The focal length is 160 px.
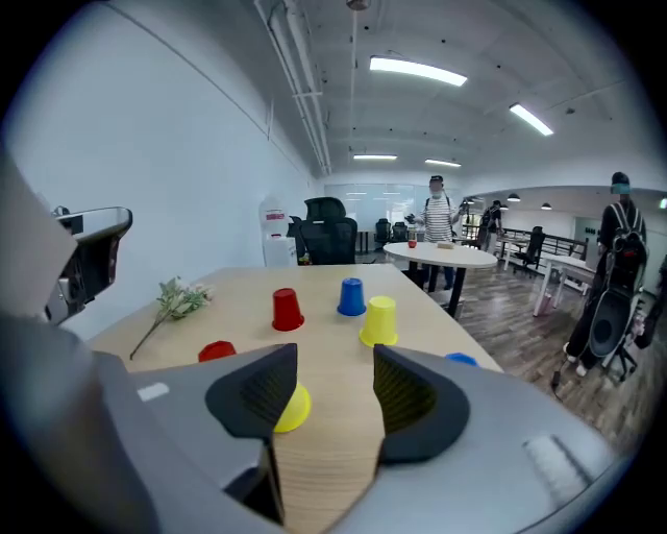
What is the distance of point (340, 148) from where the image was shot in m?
4.43

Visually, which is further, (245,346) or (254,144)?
(254,144)

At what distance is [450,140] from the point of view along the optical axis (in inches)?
137.33

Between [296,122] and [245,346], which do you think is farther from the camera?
[296,122]

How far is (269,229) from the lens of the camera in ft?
5.29

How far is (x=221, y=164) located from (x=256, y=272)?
0.93 metres

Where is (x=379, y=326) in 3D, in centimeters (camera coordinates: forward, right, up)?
(25.6, 8.1, -10.2)

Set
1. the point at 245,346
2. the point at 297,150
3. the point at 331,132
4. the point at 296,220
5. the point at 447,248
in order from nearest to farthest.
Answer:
the point at 245,346 → the point at 447,248 → the point at 296,220 → the point at 297,150 → the point at 331,132

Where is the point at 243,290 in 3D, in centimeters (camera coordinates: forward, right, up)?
(53.9, -33.6, -8.5)

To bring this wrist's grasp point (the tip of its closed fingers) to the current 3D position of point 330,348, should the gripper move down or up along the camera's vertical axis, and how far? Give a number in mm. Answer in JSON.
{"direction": "down", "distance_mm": 93}

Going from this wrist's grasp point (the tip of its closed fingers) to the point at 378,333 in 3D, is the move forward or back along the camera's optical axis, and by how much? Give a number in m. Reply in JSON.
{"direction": "forward", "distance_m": 0.152}

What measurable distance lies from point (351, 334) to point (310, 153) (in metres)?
5.24

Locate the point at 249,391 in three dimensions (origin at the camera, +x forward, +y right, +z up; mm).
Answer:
(61, -42, -62)

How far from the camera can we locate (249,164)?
127.6cm

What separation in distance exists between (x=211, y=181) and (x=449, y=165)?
21.076 ft

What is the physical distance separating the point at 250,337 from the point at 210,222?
98.2 cm

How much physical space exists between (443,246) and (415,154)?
4.83 metres

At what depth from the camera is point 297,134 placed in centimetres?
280.3

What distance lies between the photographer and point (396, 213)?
16.656ft

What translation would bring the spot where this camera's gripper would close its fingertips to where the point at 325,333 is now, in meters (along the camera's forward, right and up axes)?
(0.201, -0.008, -0.081)

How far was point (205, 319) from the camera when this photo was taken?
0.34m

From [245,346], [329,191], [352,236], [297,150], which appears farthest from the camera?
[329,191]

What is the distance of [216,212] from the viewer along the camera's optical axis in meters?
0.93

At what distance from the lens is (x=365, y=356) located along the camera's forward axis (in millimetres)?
243

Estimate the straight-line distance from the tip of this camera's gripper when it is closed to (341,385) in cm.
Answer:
14.1

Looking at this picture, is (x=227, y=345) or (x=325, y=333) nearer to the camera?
(x=227, y=345)

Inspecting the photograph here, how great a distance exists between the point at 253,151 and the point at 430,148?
5.42m
